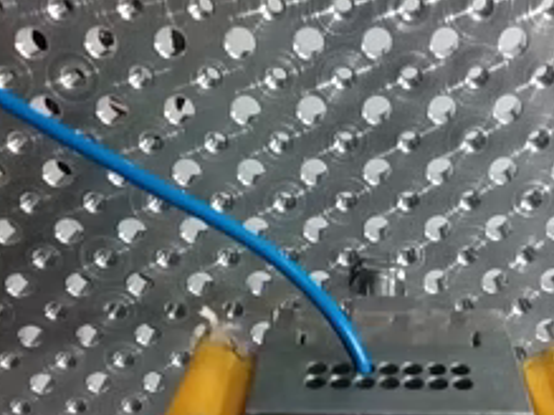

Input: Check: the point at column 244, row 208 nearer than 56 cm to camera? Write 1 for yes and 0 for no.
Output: 1
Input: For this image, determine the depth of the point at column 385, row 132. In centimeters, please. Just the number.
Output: 23.5
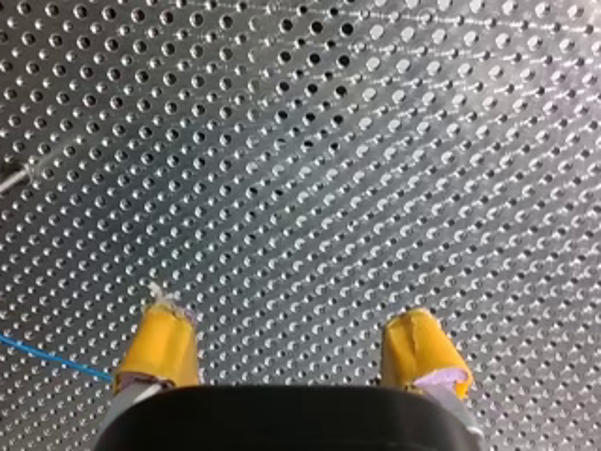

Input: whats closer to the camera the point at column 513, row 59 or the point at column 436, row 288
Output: point at column 513, row 59
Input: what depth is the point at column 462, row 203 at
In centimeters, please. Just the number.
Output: 41.3
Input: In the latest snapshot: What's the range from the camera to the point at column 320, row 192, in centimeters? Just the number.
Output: 41.9
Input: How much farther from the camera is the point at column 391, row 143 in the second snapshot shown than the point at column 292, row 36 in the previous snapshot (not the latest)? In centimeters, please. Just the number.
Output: 17.4
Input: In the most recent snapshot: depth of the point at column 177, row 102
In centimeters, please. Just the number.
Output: 40.0
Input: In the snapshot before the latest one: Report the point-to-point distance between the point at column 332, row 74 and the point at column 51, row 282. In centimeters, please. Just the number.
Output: 11.9
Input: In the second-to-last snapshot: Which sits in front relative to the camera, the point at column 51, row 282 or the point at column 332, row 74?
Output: point at column 332, row 74
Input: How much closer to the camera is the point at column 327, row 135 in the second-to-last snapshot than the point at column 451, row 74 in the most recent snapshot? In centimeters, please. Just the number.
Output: 14.1
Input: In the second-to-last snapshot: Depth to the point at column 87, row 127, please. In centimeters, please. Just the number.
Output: 24.3
